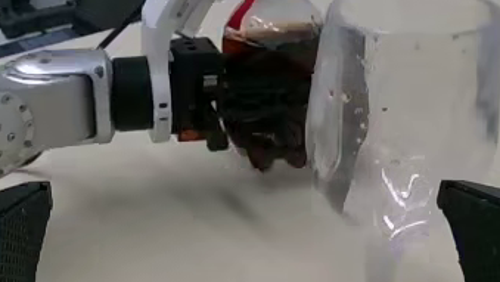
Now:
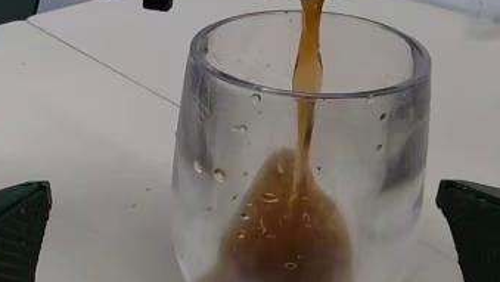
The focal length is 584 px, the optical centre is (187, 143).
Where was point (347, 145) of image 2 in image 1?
[439, 70]
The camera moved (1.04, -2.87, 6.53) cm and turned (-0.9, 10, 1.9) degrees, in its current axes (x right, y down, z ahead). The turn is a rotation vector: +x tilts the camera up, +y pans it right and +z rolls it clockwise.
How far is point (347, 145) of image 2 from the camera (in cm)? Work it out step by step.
Same point in image 1: (439, 70)
Lens distortion: small
Without the rotation = (439, 70) rotated by (0.9, -10, -1.9) degrees = (323, 59)
Shift in y = 59 - 145 = -86 px
Pixels from centre = 59 - 143 = -84 px
Depth = (focal length * move down - pixels from centre * move ahead) / shift = (584 * (-2.87) - (-84) * 6.53) / (-86) = (-1676.08 - (-548.52)) / (-86) = -1127.56 / (-86) = 13.1 cm
